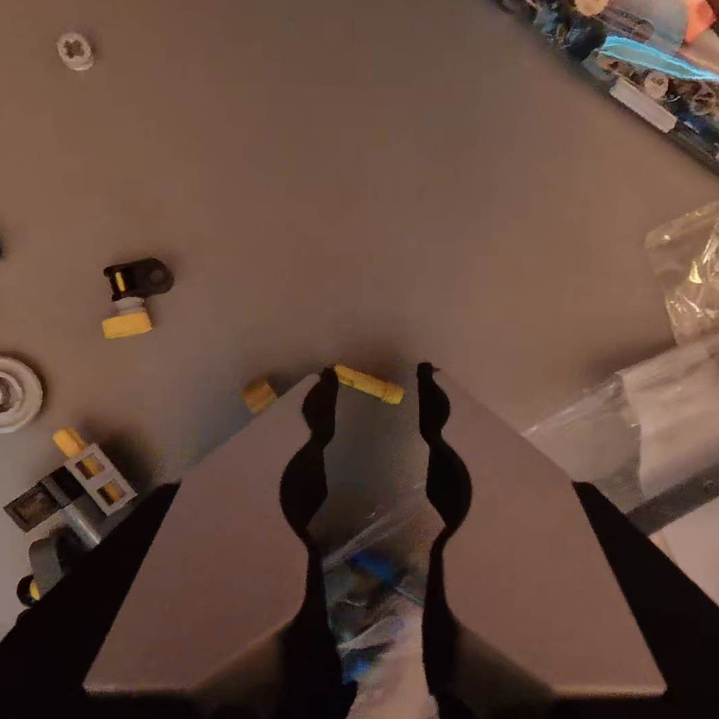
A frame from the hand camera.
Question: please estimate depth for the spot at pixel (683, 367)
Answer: 6.8 inches.

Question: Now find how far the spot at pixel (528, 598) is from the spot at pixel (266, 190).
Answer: 5.0 inches.

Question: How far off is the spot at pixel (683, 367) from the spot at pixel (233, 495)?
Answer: 5.9 inches.

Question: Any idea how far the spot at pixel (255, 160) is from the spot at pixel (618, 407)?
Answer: 5.1 inches.

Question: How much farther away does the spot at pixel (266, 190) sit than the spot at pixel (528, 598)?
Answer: 3.5 inches.

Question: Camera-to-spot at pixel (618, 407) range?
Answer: 6.7 inches.

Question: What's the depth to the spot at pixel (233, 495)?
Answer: 3.5 inches.

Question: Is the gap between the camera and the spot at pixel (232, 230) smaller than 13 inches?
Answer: Yes.

